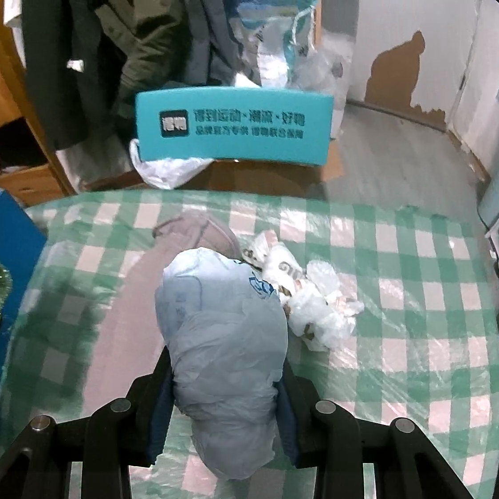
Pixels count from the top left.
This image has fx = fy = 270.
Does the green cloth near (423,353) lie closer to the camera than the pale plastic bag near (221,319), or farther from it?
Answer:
farther
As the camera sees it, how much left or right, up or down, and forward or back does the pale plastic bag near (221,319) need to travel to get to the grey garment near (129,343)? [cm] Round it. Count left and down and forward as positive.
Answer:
7, 3, 11
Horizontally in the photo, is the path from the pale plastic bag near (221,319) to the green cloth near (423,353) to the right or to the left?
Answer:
right
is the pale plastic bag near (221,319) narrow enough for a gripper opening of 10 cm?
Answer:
yes
